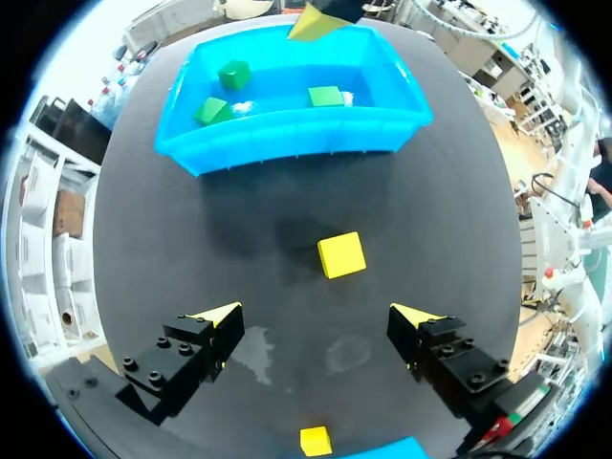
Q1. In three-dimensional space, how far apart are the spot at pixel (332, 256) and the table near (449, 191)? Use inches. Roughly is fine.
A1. 7 in

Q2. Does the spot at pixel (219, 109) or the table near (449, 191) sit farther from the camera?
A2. The table near (449, 191) sits farther back.

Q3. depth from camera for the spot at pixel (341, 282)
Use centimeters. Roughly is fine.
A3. Close to 18 cm.

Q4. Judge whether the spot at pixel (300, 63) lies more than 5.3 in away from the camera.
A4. Yes

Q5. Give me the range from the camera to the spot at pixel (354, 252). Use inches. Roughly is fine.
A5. Estimated at 6 in.

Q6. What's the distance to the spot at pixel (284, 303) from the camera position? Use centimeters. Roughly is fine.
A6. I'd estimate 17 cm.

